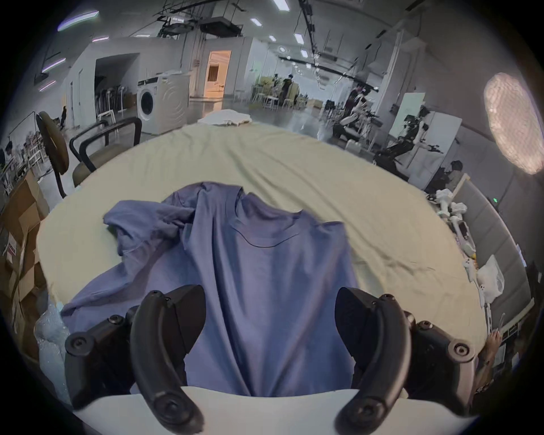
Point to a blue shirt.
(x=251, y=265)
